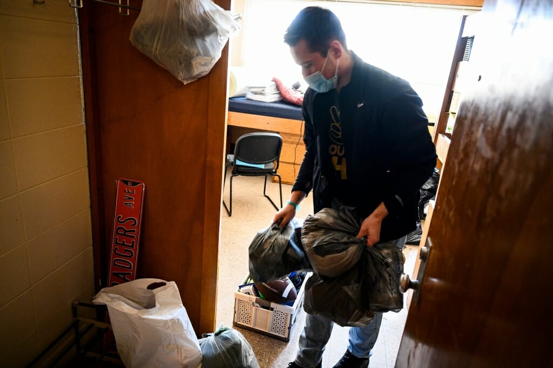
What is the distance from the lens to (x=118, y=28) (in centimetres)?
143

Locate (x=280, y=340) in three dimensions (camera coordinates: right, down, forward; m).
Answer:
(0.02, 0.80, 1.90)

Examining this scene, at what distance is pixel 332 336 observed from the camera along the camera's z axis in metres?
1.97

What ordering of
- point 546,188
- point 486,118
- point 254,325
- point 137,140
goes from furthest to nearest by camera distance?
1. point 254,325
2. point 137,140
3. point 486,118
4. point 546,188

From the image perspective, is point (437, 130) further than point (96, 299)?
Yes

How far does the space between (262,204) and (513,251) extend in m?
3.22

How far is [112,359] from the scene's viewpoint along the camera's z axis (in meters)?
1.60

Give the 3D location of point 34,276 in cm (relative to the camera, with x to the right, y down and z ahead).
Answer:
(-91, 35, 139)

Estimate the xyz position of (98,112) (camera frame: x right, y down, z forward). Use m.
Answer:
(-0.74, -0.30, 1.54)

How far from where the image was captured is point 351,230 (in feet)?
4.20

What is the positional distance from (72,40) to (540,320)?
62.5 inches

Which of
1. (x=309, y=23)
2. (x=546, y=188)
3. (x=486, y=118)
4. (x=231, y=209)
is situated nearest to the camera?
(x=546, y=188)

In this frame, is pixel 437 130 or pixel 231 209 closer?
pixel 437 130

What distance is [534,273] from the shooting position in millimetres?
373

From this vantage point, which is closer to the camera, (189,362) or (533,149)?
(533,149)

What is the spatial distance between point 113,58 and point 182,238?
2.63 ft

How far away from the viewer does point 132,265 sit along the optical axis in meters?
1.69

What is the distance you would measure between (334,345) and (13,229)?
60.1 inches

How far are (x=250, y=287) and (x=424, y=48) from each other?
3.86 meters

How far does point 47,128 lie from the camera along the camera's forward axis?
4.36 ft

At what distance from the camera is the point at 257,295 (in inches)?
74.7

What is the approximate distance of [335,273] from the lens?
1.22 metres

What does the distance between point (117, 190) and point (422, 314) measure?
1355 mm
